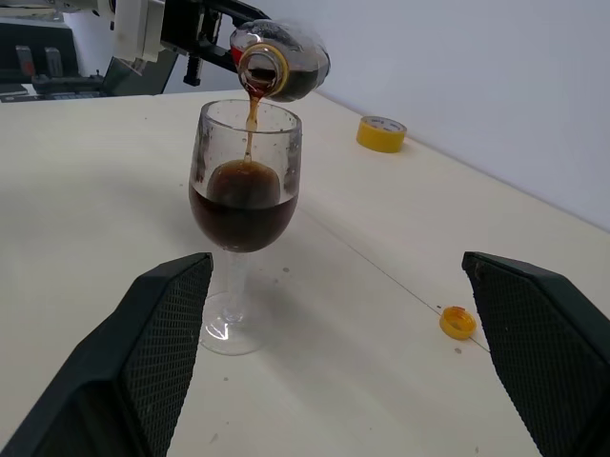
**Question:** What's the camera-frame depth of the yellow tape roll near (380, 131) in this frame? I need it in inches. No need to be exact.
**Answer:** 26 inches.

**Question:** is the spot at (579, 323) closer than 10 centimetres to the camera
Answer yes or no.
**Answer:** Yes.

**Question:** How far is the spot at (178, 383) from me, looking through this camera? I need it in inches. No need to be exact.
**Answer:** 3 inches.

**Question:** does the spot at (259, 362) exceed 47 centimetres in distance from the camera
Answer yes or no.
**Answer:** No.

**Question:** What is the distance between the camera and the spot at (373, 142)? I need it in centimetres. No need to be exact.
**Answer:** 68 centimetres.

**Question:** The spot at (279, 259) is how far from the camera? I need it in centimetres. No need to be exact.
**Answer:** 38 centimetres.

